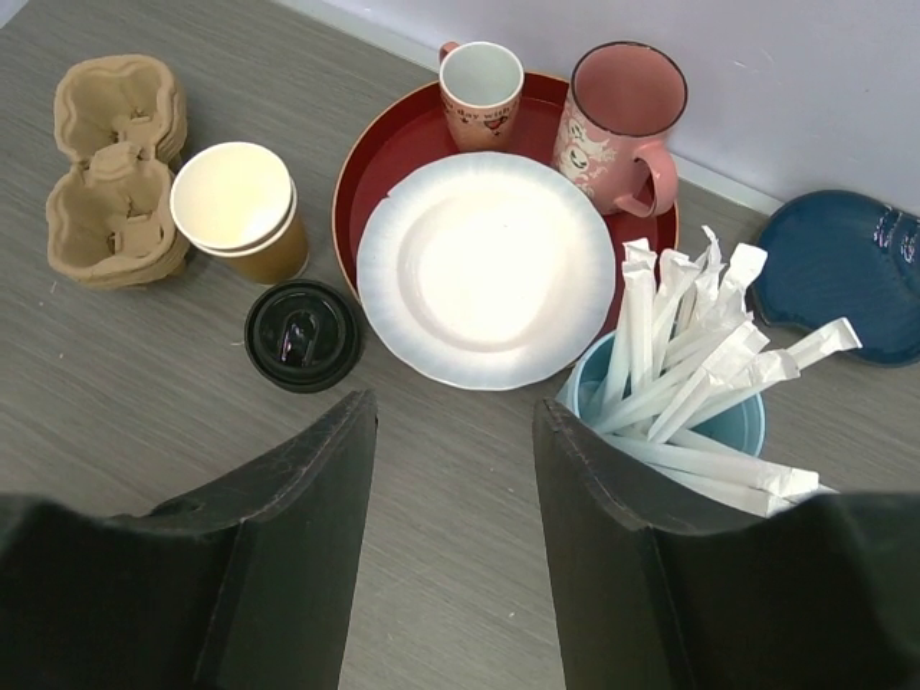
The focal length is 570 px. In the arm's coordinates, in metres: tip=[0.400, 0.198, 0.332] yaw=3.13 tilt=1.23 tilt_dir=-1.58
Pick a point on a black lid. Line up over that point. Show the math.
Black lid: pixel (302, 324)
Spot straight below the gripper: (459, 504)
Error right in the picture ~ -0.125 m
Error up in the picture ~ 0.133 m
Picture right, in the arm's axes = (cos(yaw), sin(yaw)) = (cos(3.13), sin(3.13)) = (-1.000, 0.012)
Picture up, in the arm's axes = (-sin(yaw), cos(yaw)) = (-0.012, -1.000)
Move = error right * picture right + error up * picture up = -0.125 * (-1.000, 0.012) + 0.133 * (-0.012, -1.000) = (0.123, -0.135) m
Goal = tip + move = (0.400, 0.198) + (0.123, -0.135) = (0.523, 0.063) m
Length of the move = sqrt(0.123**2 + (-0.135)**2) = 0.183 m
Lined up already (within 0.02 m)? 0.183 >= 0.02, so no
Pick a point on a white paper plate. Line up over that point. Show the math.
White paper plate: pixel (486, 265)
Spot straight below the gripper: (459, 504)
Error right in the picture ~ 0.022 m
Error up in the picture ~ 0.197 m
Picture right, in the arm's axes = (cos(yaw), sin(yaw)) = (cos(3.13), sin(3.13)) = (-1.000, 0.012)
Picture up, in the arm's axes = (-sin(yaw), cos(yaw)) = (-0.012, -1.000)
Move = error right * picture right + error up * picture up = 0.022 * (-1.000, 0.012) + 0.197 * (-0.012, -1.000) = (-0.024, -0.197) m
Goal = tip + move = (0.400, 0.198) + (-0.024, -0.197) = (0.376, 0.001) m
Length of the move = sqrt((-0.024)**2 + (-0.197)**2) = 0.198 m
Lined up already (within 0.02 m)? 0.198 >= 0.02, so no
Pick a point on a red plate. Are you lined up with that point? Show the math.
Red plate: pixel (410, 137)
Spot straight below the gripper: (459, 504)
Error right in the picture ~ -0.050 m
Error up in the picture ~ 0.338 m
Picture right, in the arm's axes = (cos(yaw), sin(yaw)) = (cos(3.13), sin(3.13)) = (-1.000, 0.012)
Picture up, in the arm's axes = (-sin(yaw), cos(yaw)) = (-0.012, -1.000)
Move = error right * picture right + error up * picture up = -0.050 * (-1.000, 0.012) + 0.338 * (-0.012, -1.000) = (0.046, -0.339) m
Goal = tip + move = (0.400, 0.198) + (0.046, -0.339) = (0.446, -0.141) m
Length of the move = sqrt(0.046**2 + (-0.339)**2) = 0.342 m
Lined up (within 0.02 m)? 0.342 >= 0.02, so no
